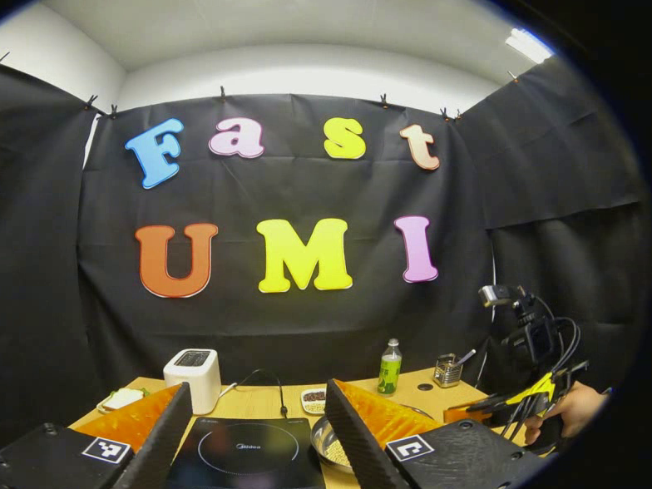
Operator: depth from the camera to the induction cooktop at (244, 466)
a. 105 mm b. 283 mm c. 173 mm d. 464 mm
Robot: b. 283 mm
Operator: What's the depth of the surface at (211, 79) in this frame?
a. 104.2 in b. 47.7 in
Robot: b. 47.7 in
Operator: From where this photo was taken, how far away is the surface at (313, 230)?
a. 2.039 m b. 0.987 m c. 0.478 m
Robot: b. 0.987 m
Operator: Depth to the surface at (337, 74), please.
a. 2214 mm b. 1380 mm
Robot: b. 1380 mm
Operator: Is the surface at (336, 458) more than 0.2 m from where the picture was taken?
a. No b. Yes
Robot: b. Yes
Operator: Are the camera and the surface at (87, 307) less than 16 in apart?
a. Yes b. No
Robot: b. No
